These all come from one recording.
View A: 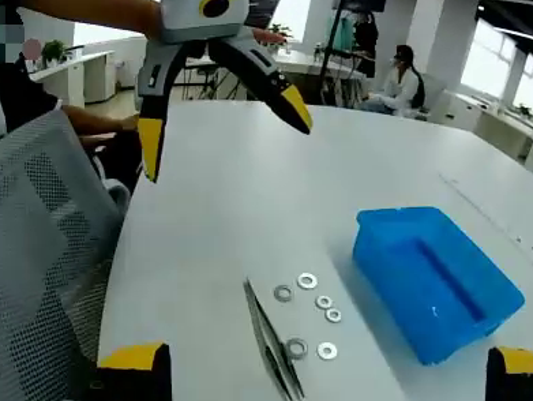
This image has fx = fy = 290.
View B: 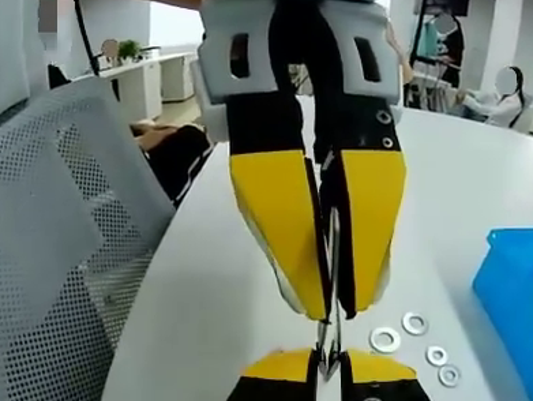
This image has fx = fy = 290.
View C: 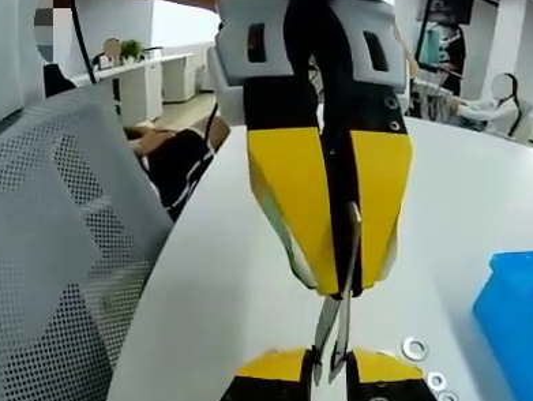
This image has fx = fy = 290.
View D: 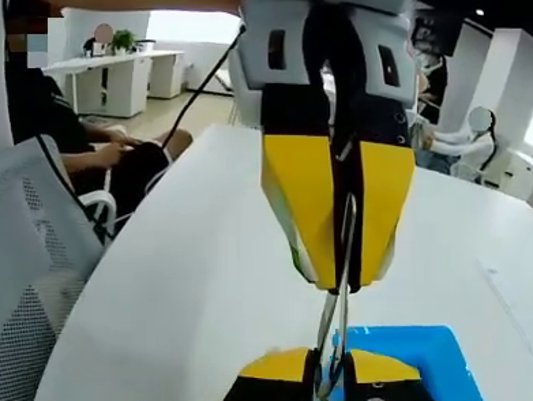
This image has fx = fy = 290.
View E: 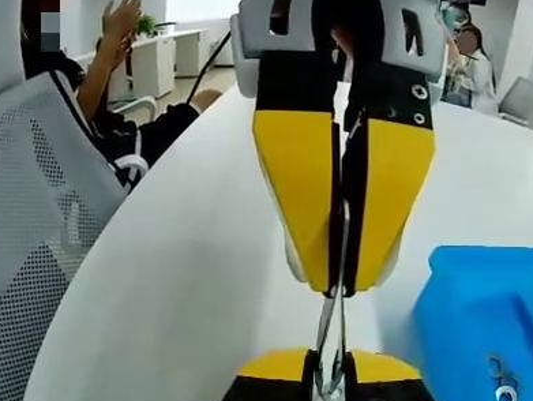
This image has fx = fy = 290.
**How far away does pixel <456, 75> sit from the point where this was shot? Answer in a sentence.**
Pixel <456, 75> sits 1756 millimeters from the camera.

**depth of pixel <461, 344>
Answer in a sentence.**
Relative to the camera, pixel <461, 344> sits at a depth of 101 millimeters.

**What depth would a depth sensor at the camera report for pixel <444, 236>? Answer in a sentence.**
Along the camera's viewing axis, pixel <444, 236> is 225 millimeters out.

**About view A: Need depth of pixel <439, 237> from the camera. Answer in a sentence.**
Judging by eye, pixel <439, 237> is 298 millimeters from the camera.

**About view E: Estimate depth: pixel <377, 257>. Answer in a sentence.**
The distance from the camera to pixel <377, 257> is 70 millimeters.

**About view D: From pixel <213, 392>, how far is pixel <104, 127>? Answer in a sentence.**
The Euclidean distance from pixel <213, 392> to pixel <104, 127> measures 1070 millimeters.

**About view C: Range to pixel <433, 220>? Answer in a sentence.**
Seen from the camera, pixel <433, 220> lies at a depth of 285 millimeters.

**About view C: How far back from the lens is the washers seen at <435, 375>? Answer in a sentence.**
The camera is separated from the washers seen at <435, 375> by 133 millimeters.

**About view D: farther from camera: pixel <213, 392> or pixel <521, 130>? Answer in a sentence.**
Seen from the camera, of pixel <213, 392> and pixel <521, 130> the further one is pixel <521, 130>.

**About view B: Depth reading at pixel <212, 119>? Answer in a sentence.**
Pixel <212, 119> lies at roughly 88 millimeters from the camera.

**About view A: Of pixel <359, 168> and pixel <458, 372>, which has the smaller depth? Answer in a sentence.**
Of pixel <359, 168> and pixel <458, 372>, the lower depth value goes to pixel <458, 372>.

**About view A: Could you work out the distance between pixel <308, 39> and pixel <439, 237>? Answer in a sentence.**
Measured point to point, pixel <308, 39> and pixel <439, 237> are 4292 millimeters apart.

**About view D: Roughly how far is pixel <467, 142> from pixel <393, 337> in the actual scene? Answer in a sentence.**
The vector from pixel <467, 142> to pixel <393, 337> has a length of 2295 millimeters.

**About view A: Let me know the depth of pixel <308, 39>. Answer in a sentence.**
Measured from the camera, pixel <308, 39> is 3801 millimeters away.

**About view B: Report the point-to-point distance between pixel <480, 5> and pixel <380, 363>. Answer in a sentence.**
As the crow flies, pixel <480, 5> to pixel <380, 363> is 5222 millimeters.

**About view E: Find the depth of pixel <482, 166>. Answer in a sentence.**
Seen from the camera, pixel <482, 166> lies at a depth of 349 millimeters.

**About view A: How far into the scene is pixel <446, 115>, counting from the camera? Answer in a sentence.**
From the lens, pixel <446, 115> is about 3183 millimeters away.

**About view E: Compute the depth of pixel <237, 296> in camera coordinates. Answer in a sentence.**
The camera sees pixel <237, 296> at a depth of 184 millimeters.

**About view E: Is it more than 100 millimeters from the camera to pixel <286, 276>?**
yep

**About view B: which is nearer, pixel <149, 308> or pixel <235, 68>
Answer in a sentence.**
The nearer to the camera, of pixel <149, 308> and pixel <235, 68>, is pixel <235, 68>.

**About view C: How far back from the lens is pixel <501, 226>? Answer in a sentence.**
The photo places pixel <501, 226> at a depth of 273 millimeters.

